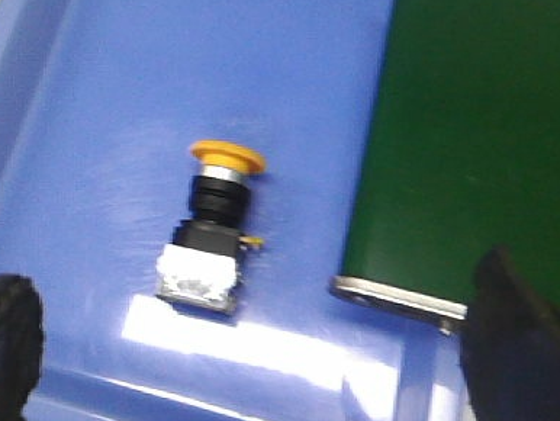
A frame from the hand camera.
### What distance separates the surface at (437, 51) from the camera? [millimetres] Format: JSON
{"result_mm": 307}

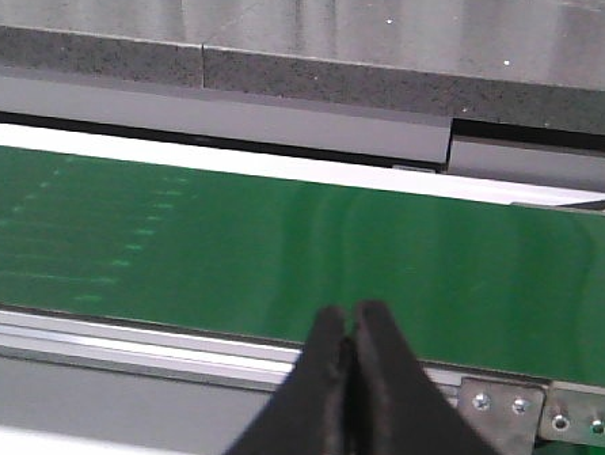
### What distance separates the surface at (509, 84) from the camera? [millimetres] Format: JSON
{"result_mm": 541}

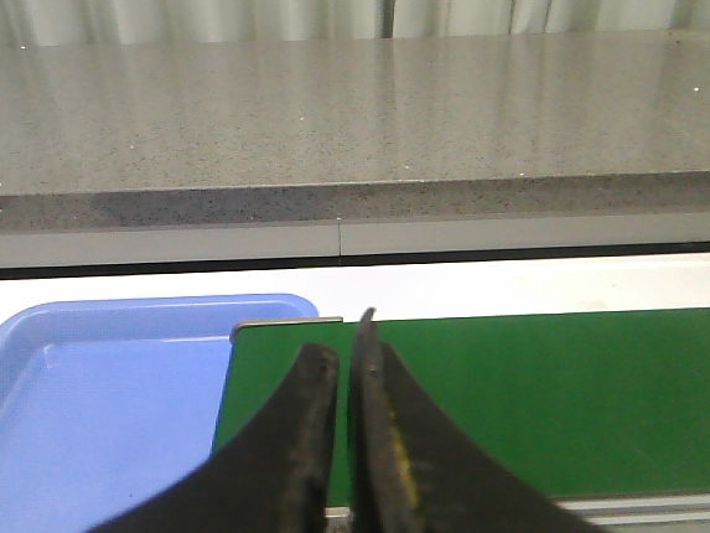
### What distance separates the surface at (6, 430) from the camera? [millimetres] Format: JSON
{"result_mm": 447}

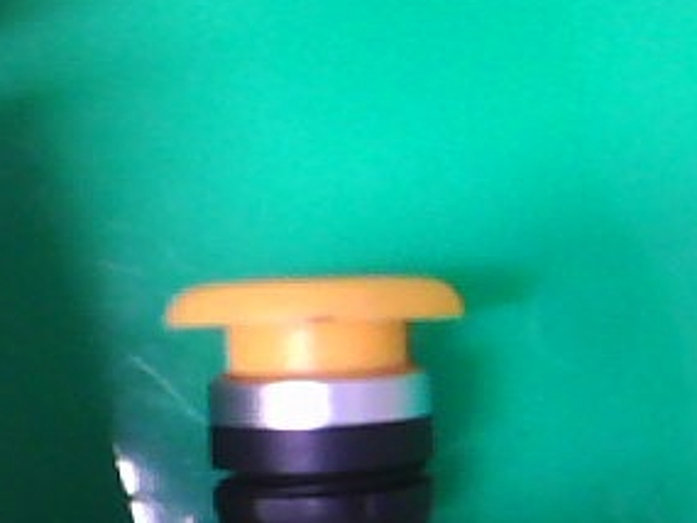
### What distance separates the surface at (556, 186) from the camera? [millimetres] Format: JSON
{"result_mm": 179}

